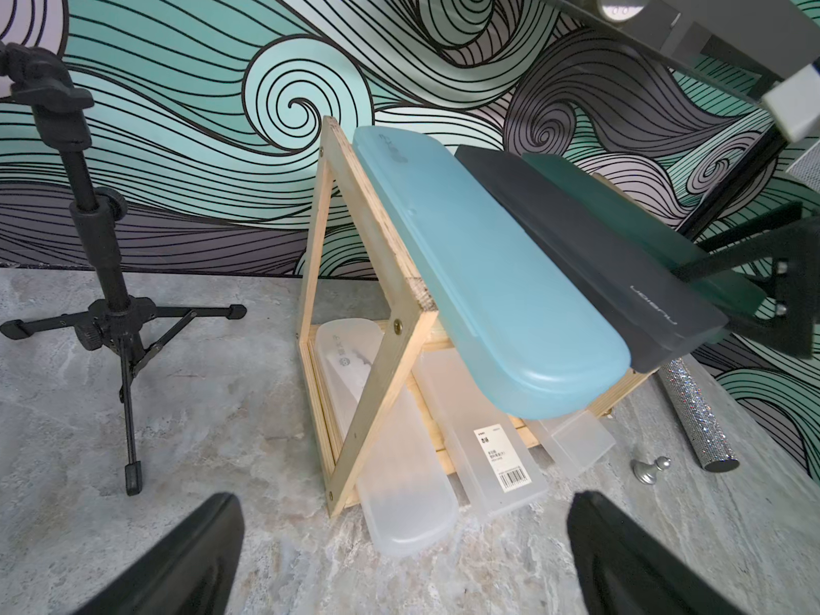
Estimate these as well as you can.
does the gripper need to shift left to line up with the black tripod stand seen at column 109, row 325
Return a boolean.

True

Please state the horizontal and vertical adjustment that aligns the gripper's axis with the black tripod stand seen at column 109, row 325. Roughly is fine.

Left: 224 mm and down: 38 mm

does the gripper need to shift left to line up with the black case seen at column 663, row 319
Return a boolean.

False

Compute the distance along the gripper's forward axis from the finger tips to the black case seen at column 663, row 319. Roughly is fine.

107 mm

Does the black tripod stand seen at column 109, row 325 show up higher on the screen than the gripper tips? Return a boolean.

True

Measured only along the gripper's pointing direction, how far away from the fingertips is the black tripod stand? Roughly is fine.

167 mm

